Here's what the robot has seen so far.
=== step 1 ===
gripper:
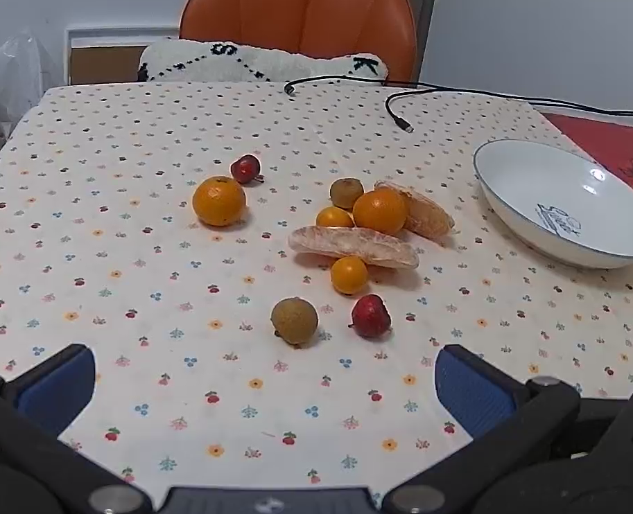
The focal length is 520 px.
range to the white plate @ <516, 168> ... 51.5 cm
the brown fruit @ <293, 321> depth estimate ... 30.0 cm
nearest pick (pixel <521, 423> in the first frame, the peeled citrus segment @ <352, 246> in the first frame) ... pixel <521, 423> in the first frame
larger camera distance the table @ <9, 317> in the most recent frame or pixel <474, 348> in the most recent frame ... pixel <474, 348> in the most recent frame
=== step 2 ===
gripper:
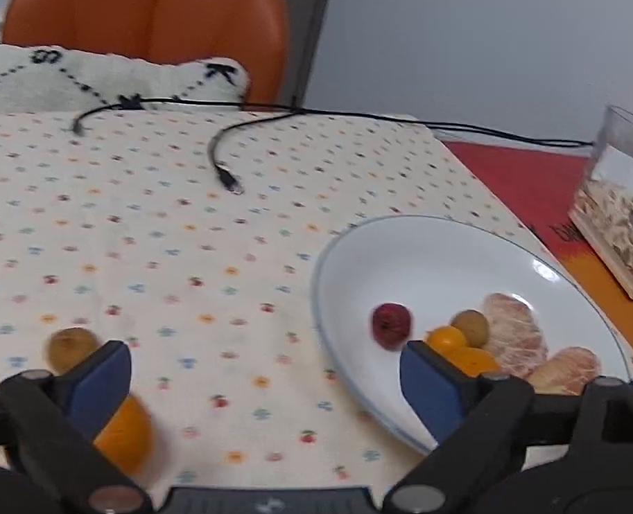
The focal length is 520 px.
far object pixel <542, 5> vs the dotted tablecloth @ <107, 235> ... pixel <542, 5>
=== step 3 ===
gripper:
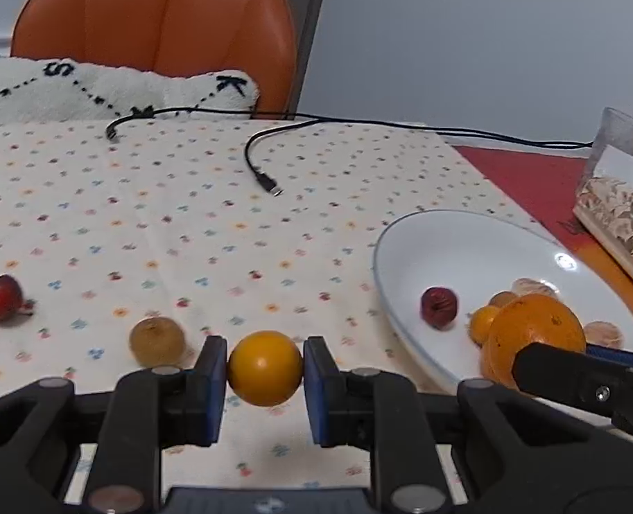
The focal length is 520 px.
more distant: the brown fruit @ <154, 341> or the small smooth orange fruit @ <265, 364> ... the brown fruit
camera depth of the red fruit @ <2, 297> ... 23.0 cm
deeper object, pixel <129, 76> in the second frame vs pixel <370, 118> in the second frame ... pixel <129, 76> in the second frame
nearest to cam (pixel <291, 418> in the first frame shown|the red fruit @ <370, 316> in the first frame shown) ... pixel <291, 418> in the first frame shown
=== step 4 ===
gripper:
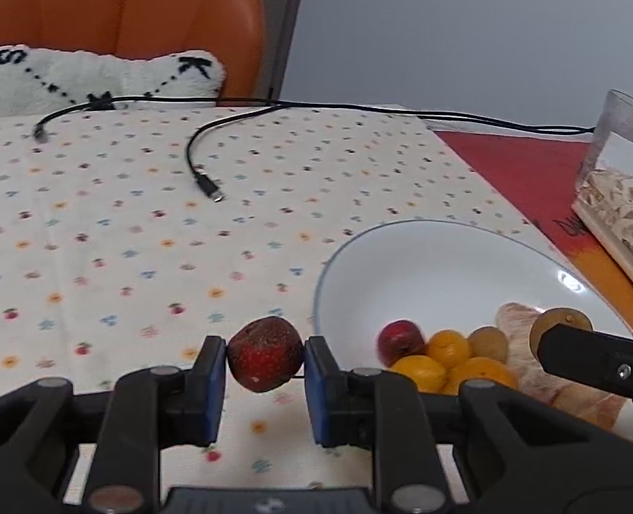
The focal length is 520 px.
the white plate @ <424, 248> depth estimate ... 31.6 cm
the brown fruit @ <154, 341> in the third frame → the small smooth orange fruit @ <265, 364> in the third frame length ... 12.0 cm
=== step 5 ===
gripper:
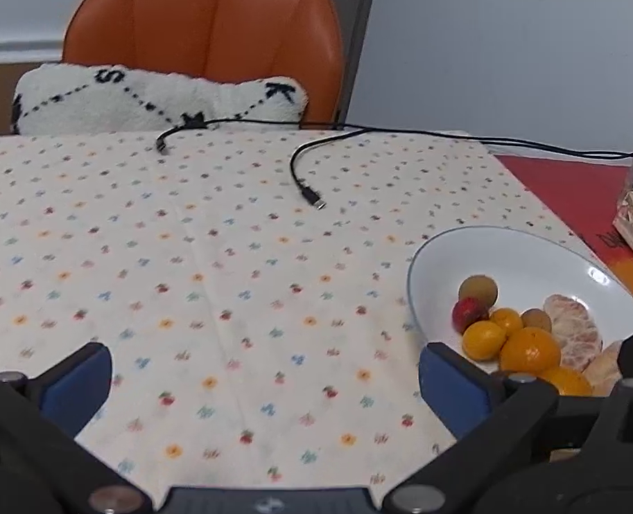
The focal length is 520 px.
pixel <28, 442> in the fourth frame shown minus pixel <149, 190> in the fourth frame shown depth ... -27.9 cm
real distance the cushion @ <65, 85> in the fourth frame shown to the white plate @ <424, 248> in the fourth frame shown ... 57.5 cm
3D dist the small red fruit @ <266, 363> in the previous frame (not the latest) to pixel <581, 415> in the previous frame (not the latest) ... 18.6 cm
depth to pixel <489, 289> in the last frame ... 34.2 cm
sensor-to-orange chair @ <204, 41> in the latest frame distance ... 84.5 cm
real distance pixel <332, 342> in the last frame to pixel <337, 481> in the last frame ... 9.7 cm
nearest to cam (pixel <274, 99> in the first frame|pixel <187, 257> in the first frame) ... pixel <187, 257> in the first frame
